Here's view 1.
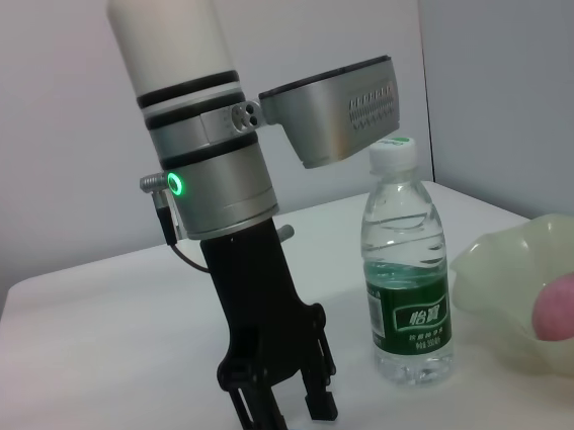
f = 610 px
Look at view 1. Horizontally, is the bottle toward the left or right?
right
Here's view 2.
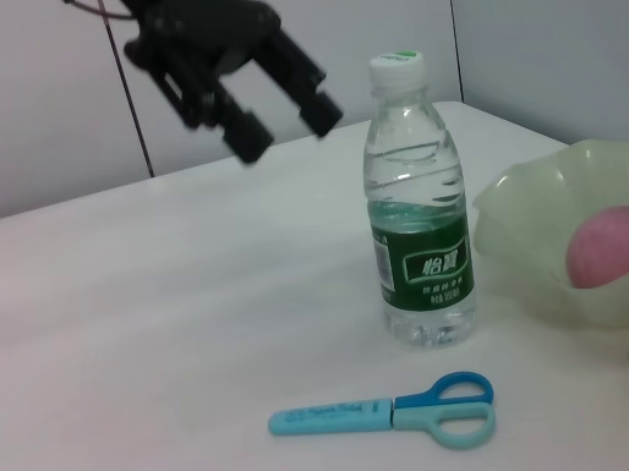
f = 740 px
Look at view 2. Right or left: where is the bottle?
right
